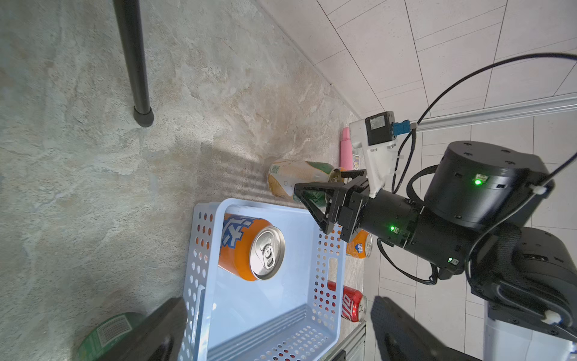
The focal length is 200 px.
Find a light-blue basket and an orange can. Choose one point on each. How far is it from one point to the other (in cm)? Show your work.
Light-blue basket: at (275, 319), depth ≈ 39.7 cm
Orange can: at (251, 257), depth ≈ 20.2 cm
Difference across the image ≈ 17.6 cm
Depth difference = 39.7 - 20.2 = 19.5 cm
Total distance = √(difference across the image² + depth difference²) = √(17.6² + 19.5²) = 26.3 cm
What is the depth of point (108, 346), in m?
0.171
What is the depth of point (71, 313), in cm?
18.5
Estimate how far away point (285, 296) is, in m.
0.420
